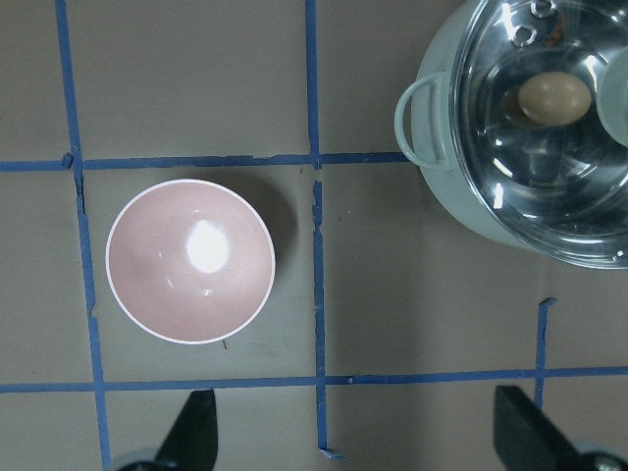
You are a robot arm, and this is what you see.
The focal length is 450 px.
Along where the gripper points, the separation between its tips and the egg seen at column 554, row 98 is 0.156 metres.
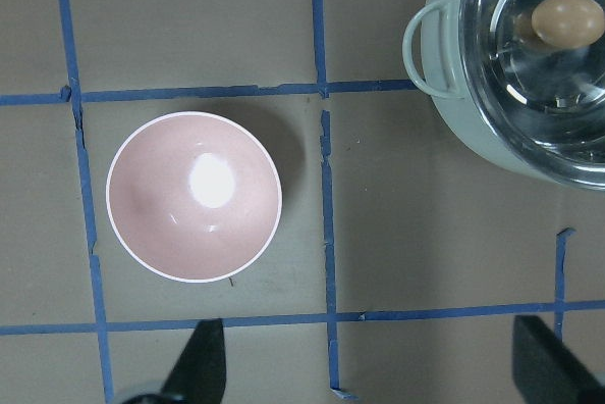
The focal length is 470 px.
Along where the gripper points, the separation between its tips and the egg seen at column 568, row 20 is 0.167 metres.
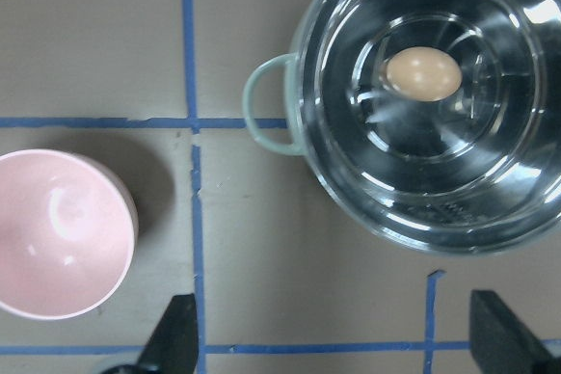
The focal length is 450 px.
Along where the gripper points, the separation between its tips and the egg is 0.252 metres.
